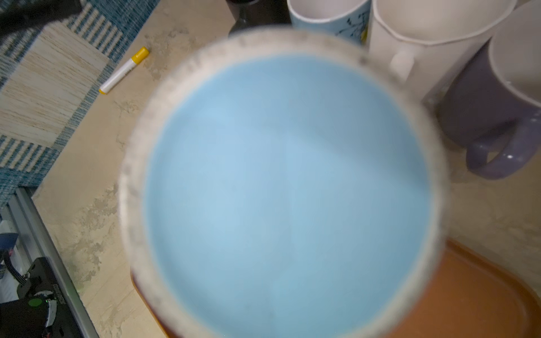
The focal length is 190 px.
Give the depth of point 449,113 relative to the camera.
about 19.0 centimetres
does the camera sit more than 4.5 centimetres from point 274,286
yes
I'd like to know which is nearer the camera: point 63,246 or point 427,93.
point 427,93
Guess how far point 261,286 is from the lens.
about 7.5 centimetres
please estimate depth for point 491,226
about 17.5 centimetres
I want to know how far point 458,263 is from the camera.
about 17.4 centimetres
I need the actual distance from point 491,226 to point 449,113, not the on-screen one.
about 10.5 centimetres
